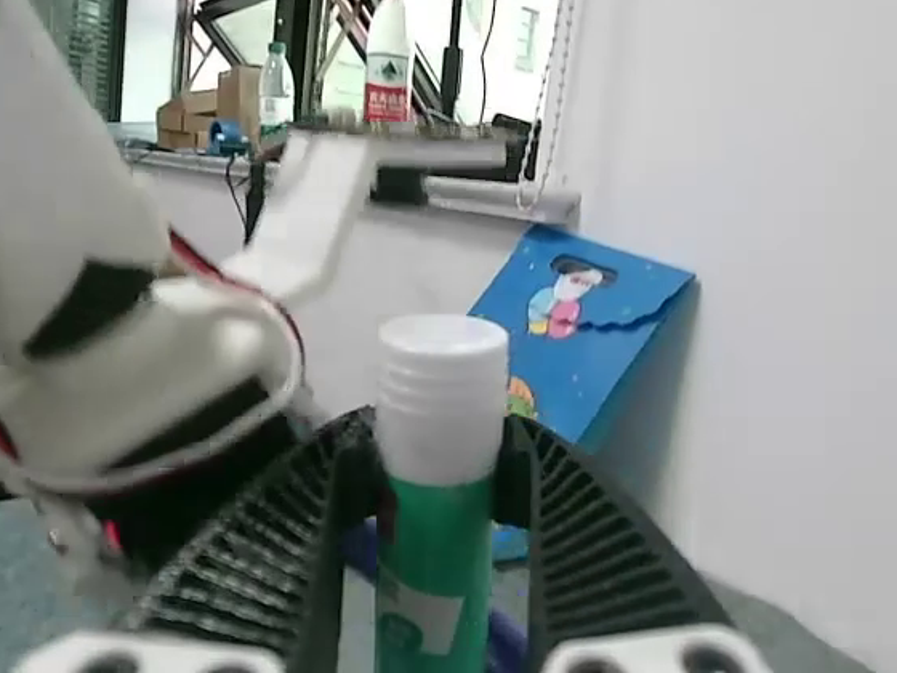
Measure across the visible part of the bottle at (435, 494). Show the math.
Physical size ≈ 1.7 cm
Edge pixels: (385, 492), (490, 497)
Size in pixels = sqrt((490 - 385)^2 + (497 - 492)^2) = 105 px
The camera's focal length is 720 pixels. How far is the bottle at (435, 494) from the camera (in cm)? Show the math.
Distance from the camera = focal length * physical size / size in pixels = 720 * 1.7 / 105 = 11.7 cm
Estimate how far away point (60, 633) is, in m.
0.39
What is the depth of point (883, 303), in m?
0.44
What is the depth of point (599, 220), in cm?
61.1
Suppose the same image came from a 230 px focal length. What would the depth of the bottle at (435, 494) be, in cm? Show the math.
Distance from the camera = focal length * physical size / size in pixels = 230 * 1.7 / 105 = 3.7 cm
